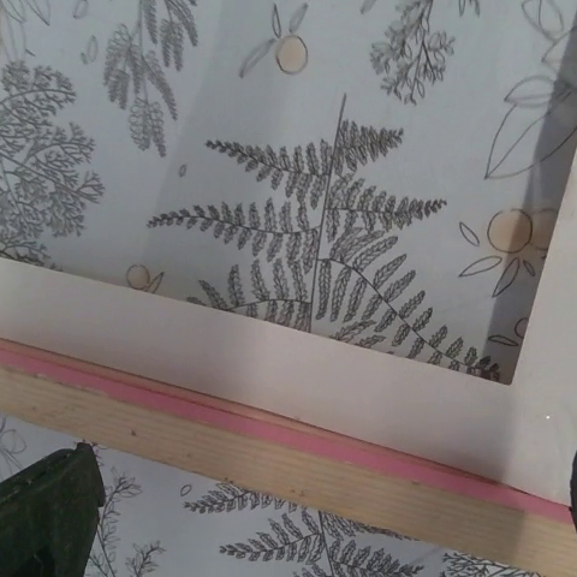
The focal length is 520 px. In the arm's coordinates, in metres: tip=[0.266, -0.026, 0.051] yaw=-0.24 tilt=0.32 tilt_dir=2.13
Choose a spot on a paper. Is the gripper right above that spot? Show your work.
Paper: at (287, 162)
Where the gripper would land: (366, 394)
Offset right in the image ≈ -0.021 m
Offset up in the image ≈ 0.057 m
Image right, in the arm's axes = (cos(yaw), sin(yaw)) = (cos(-0.24), sin(-0.24)) = (0.971, -0.238)
Image up, in the arm's axes = (-sin(yaw), cos(yaw)) = (0.238, 0.971)
Move = offset right × image right + offset up × image up = -0.021 × (0.971, -0.238) + 0.057 × (0.238, 0.971) = (-0.007, 0.060) m
Target = tip + move = (0.266, -0.026) + (-0.007, 0.060) = (0.259, 0.034) m
Length of the move = √((-0.007)² + 0.060²) = 0.060 m
Lined up (within 0.02 m)? 0.060 ≥ 0.02, so no
